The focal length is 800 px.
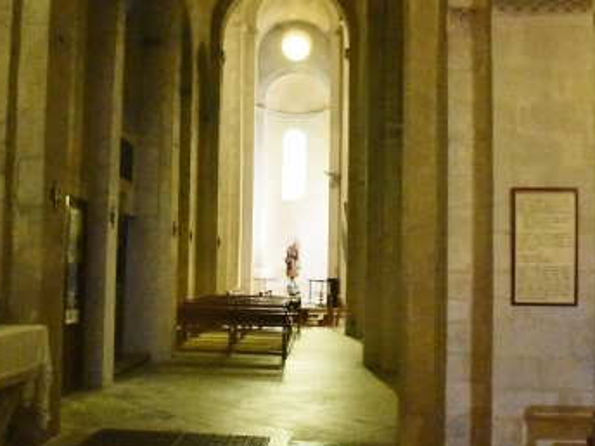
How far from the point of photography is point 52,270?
7.74 meters

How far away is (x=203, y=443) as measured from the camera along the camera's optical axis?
24.9 feet

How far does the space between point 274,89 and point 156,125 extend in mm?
20147

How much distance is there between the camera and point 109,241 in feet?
35.9

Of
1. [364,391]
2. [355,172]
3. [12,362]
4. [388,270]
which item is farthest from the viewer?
[355,172]

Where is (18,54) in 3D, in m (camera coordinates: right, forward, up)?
(-2.66, 7.45, 1.61)

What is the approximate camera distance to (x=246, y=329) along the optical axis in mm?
17420

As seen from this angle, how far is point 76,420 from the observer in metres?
8.41

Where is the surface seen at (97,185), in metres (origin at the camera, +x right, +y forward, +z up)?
(-2.72, 10.75, 0.50)

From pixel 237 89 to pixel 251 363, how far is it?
45.9ft

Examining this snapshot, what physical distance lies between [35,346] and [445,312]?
11.4 ft

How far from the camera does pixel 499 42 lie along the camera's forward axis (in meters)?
6.50

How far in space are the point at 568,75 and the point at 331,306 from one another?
17120 mm

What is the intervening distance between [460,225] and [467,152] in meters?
0.60

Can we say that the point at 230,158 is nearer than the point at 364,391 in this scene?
No

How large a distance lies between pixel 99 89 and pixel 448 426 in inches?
262

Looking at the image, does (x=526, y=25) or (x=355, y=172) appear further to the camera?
(x=355, y=172)

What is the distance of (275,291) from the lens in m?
33.4

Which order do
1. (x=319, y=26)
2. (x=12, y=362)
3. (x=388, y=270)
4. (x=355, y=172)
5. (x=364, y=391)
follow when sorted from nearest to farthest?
(x=12, y=362) → (x=364, y=391) → (x=388, y=270) → (x=355, y=172) → (x=319, y=26)

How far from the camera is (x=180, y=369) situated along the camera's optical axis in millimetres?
12776

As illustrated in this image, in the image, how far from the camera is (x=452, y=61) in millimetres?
6752

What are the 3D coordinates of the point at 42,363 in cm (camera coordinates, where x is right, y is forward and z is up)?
(-222, 691, -123)

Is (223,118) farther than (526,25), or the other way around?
(223,118)
